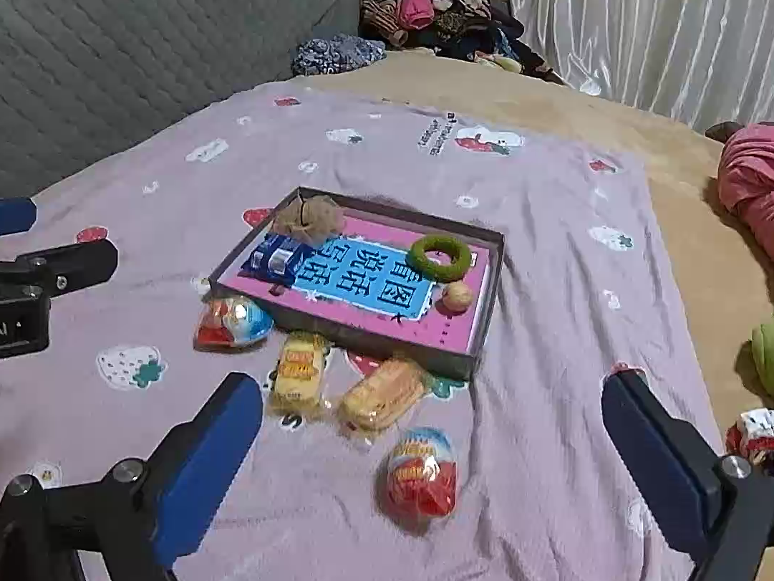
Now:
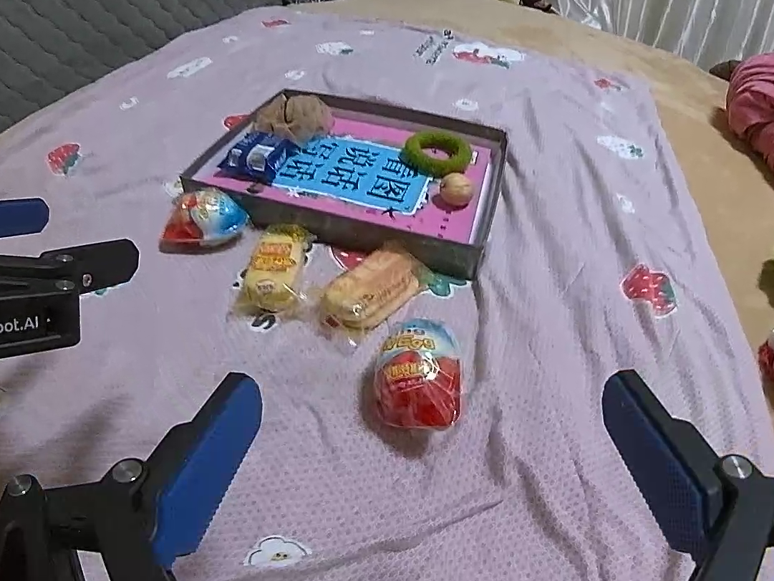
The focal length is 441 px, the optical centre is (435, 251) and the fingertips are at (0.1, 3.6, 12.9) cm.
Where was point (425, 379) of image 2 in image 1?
[428, 480]
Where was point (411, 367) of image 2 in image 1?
[417, 470]
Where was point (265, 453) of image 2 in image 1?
[300, 531]
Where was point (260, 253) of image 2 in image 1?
[287, 360]
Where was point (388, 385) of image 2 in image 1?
[398, 483]
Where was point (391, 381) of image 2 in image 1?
[401, 480]
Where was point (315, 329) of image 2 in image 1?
[336, 430]
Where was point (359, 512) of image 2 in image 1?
[374, 577]
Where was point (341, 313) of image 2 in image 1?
[359, 419]
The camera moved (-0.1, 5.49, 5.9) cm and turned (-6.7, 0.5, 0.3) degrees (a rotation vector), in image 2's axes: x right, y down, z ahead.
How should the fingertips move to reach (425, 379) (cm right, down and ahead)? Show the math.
Match in image 1: (428, 480)
Lens distortion: too large to triangulate
Estimated depth ≈ 23.2 cm
Right of the camera ≈ -0.5 cm
Down from the camera ≈ 6.9 cm
From the fingertips = (right, down, depth) − fingertips = (-0.5, 6.9, 23.2) − (0.1, 3.6, 12.9) = (-0.6, 3.3, 10.3) cm
Would closing now pinch that exact spot? no
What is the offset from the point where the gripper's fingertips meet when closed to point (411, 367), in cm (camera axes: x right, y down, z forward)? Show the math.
Match in image 1: (417, 470)
Lens distortion: too large to triangulate
Estimated depth ≈ 23.6 cm
Right of the camera = (x − centre x) × depth / focal length = (411 − 435) × 23.6 / 441 = -1.3 cm
Down from the camera = (y − centre y) × depth / focal length = (367 − 251) × 23.6 / 441 = 6.2 cm
From the fingertips = (right, down, depth) − fingertips = (-1.3, 6.2, 23.6) − (0.1, 3.6, 12.9) = (-1.4, 2.6, 10.7) cm
Would closing now pinch that exact spot? no
